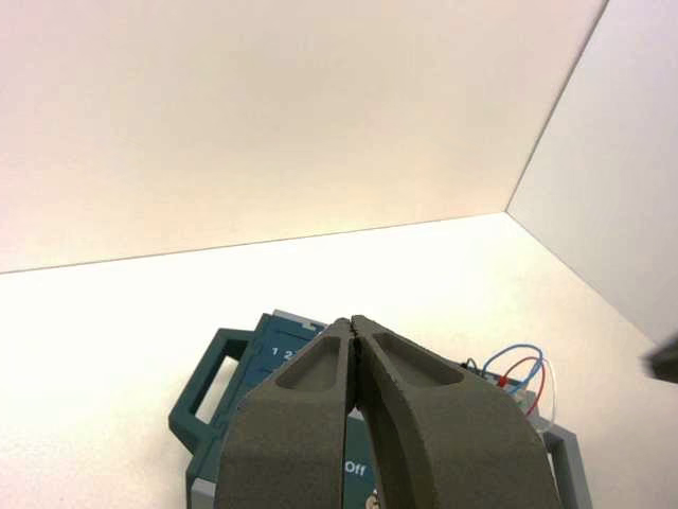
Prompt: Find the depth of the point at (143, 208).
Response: approximately 62.8cm

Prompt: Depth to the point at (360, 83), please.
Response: approximately 66.0cm

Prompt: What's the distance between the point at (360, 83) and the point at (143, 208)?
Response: approximately 35.5cm

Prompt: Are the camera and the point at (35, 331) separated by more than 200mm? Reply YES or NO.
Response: YES

